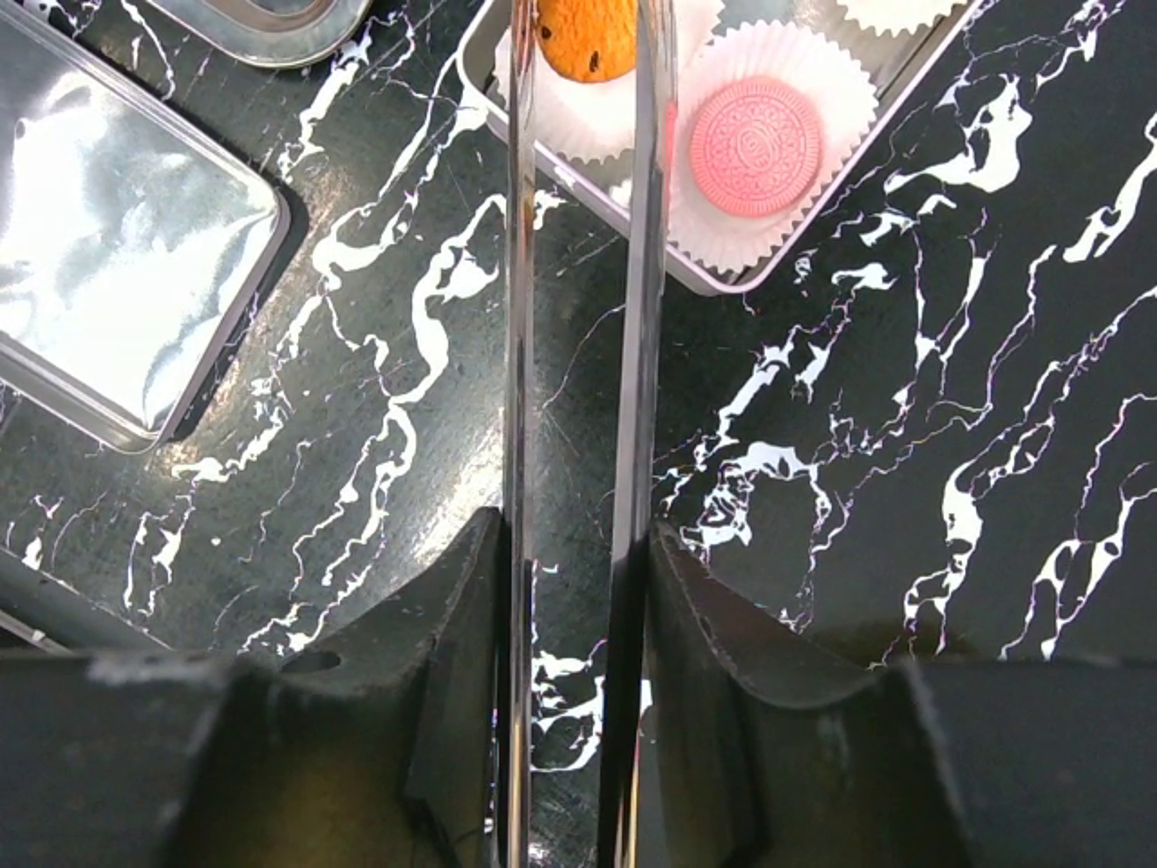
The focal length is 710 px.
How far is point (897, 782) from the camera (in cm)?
3.6
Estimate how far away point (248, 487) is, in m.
0.28
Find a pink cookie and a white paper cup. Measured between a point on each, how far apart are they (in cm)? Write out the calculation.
Pink cookie: pixel (758, 147), depth ≈ 24.6 cm
White paper cup: pixel (827, 82), depth ≈ 23.4 cm
Gap across the image ≈ 2.7 cm
Depth gap = 24.6 - 23.4 = 1.2 cm
Distance = sqrt(gap across the image^2 + depth gap^2) = sqrt(2.7^2 + 1.2^2) = 3.0 cm
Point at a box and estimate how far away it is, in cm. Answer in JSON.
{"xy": [705, 277], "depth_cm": 21.9}
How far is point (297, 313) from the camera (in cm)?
27.1
